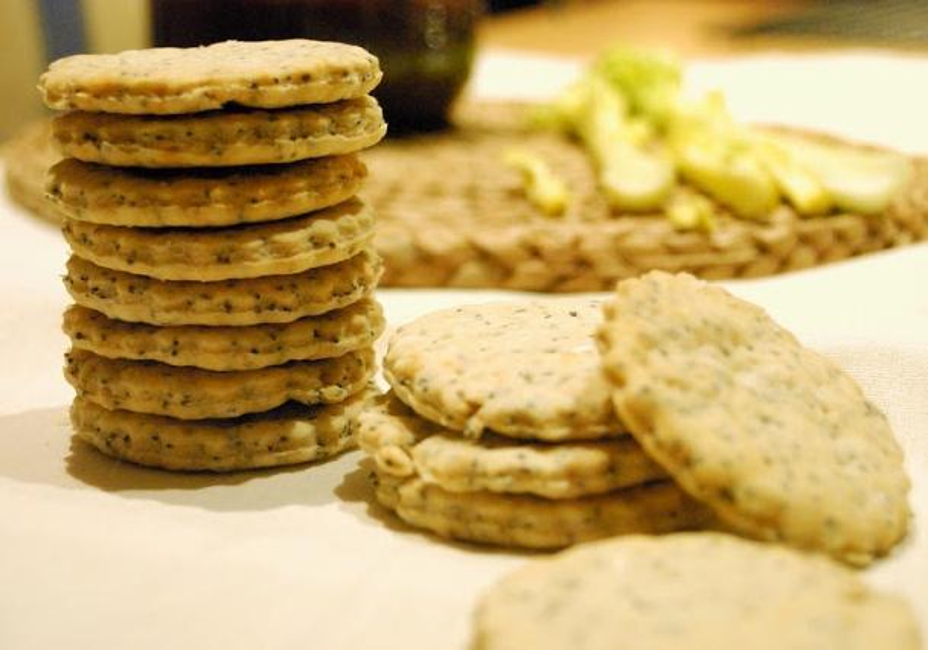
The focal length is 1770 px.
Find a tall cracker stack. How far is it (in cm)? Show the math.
Location: (217, 250)
Edges: (214, 46), (223, 469)
Span in the image = sqrt((223 - 214)^2 + (469 - 46)^2) = 423 px
Real span: about 8.0 cm
Distance from the camera = focal length * real span / span in the image = 1770 * 8.0 / 423 = 33.5 cm
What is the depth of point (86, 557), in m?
0.31
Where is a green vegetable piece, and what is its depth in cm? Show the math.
Location: (851, 172)
Edges: (770, 136), (899, 191)
Span in the image = sqrt((899 - 770)^2 + (191 - 136)^2) = 140 px
Real span: about 3.9 cm
Distance from the camera = focal length * real span / span in the image = 1770 * 3.9 / 140 = 49.3 cm
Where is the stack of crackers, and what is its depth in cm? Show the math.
Location: (633, 426)
Edges: (363, 413), (898, 449)
Span in the image = sqrt((898 - 363)^2 + (449 - 413)^2) = 536 px
Real span: about 9.4 cm
Distance from the camera = focal length * real span / span in the image = 1770 * 9.4 / 536 = 31.0 cm
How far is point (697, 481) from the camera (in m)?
0.29
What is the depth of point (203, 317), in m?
0.33
